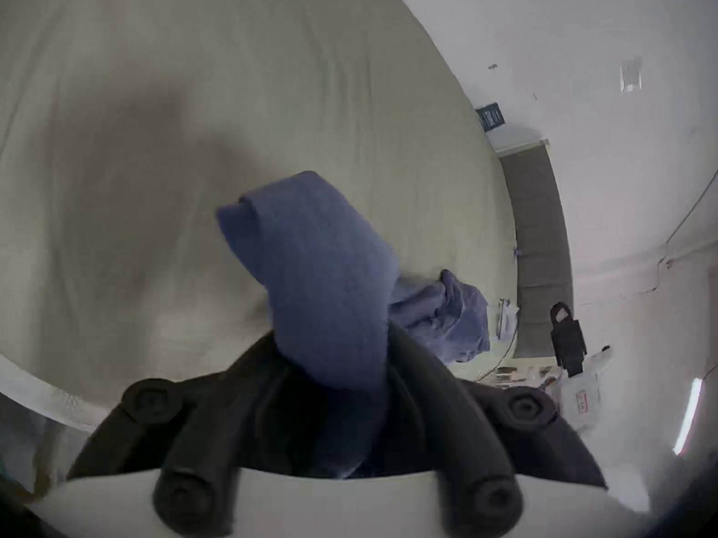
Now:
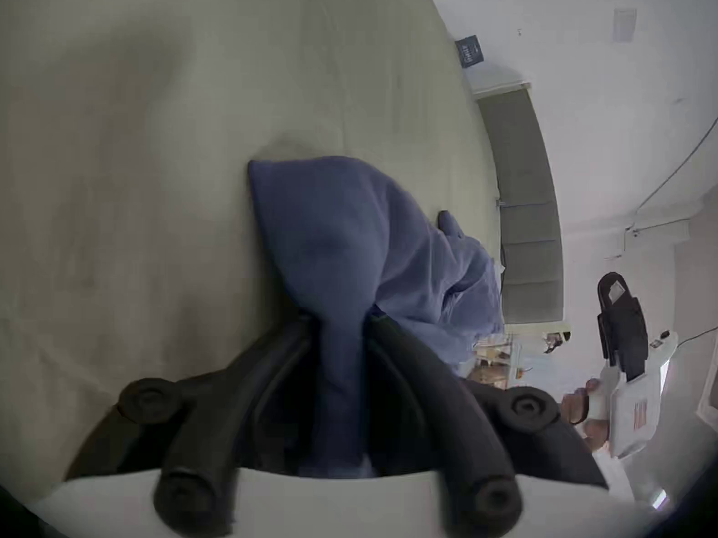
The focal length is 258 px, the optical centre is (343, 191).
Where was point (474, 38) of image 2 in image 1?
[495, 105]
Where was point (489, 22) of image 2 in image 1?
[508, 90]
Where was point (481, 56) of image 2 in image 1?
[502, 119]
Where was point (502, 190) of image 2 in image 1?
[520, 241]
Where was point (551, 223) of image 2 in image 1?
[563, 269]
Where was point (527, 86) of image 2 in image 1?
[545, 142]
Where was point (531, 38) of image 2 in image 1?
[545, 98]
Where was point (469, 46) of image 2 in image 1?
[490, 112]
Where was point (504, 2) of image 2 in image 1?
[518, 70]
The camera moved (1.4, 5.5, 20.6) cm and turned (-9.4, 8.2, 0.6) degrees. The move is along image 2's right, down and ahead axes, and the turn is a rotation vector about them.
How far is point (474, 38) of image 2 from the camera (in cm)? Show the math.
In image 1: (495, 105)
Lens distortion: too large to triangulate
Depth: about 95.8 cm
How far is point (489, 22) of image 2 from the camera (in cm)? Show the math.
In image 1: (508, 90)
Lens distortion: too large to triangulate
Depth: about 85.5 cm
